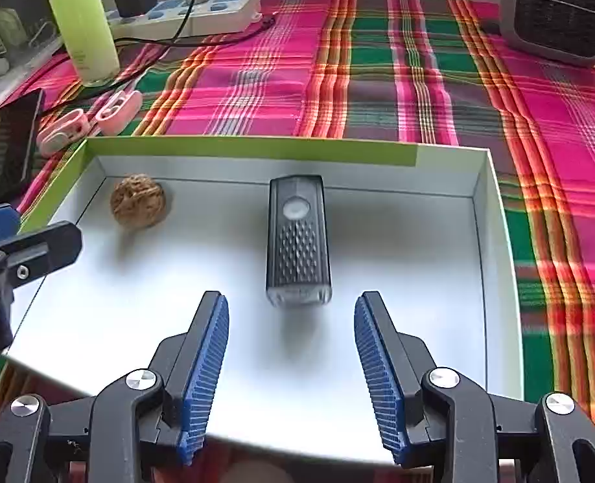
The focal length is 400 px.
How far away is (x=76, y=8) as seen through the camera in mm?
280

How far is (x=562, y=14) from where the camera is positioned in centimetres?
25.4

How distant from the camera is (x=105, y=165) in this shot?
0.791ft

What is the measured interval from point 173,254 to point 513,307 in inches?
6.47

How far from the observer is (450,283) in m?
0.178

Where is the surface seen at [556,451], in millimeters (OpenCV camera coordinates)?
(48, 41, 55)

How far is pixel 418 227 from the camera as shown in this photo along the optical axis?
0.199 m

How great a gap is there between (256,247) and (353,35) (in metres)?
0.258

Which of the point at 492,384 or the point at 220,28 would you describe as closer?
the point at 492,384

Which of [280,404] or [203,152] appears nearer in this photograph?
[280,404]

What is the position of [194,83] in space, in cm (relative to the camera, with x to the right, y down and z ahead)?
(-8.7, -13.3, 31.1)

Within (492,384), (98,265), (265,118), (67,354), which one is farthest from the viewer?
(265,118)

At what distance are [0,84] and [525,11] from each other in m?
0.655

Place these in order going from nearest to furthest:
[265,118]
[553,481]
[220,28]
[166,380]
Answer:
[553,481] → [166,380] → [265,118] → [220,28]

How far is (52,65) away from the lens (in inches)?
16.55

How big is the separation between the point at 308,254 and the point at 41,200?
15.5 centimetres

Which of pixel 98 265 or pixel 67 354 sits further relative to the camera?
pixel 98 265

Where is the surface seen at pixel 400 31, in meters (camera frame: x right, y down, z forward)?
(0.104, -0.205, 0.344)

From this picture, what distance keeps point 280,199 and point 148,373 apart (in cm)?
12.4

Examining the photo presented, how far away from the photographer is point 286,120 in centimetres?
26.6

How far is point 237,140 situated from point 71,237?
10.1 centimetres

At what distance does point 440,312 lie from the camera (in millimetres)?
170

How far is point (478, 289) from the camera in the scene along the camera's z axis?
17.3 cm
